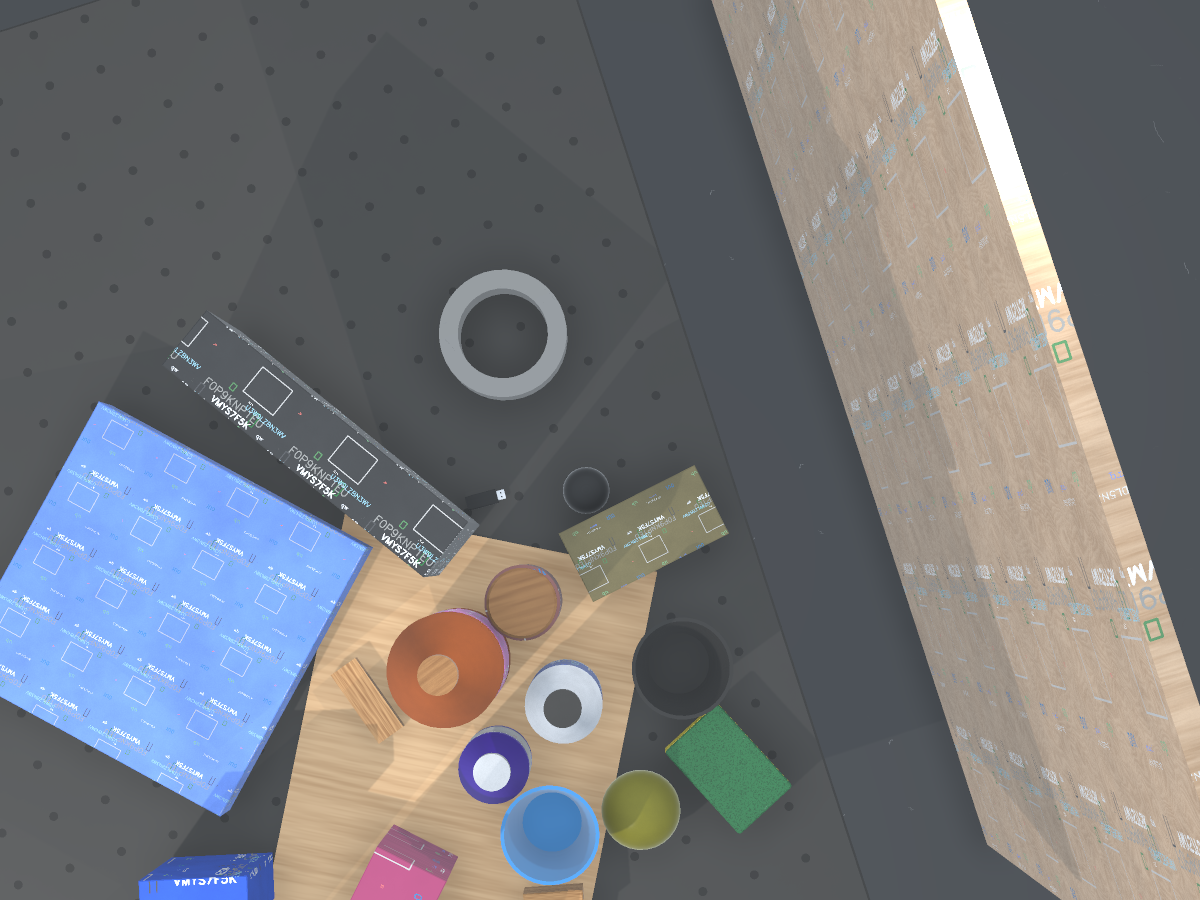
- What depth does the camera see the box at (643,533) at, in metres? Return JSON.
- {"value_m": 2.21}
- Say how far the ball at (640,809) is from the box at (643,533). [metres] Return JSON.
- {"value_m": 0.23}
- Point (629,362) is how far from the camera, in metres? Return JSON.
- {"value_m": 2.29}
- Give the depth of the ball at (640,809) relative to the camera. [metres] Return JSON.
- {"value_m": 2.21}
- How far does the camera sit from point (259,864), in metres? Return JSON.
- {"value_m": 2.18}
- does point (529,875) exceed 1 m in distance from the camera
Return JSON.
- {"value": true}
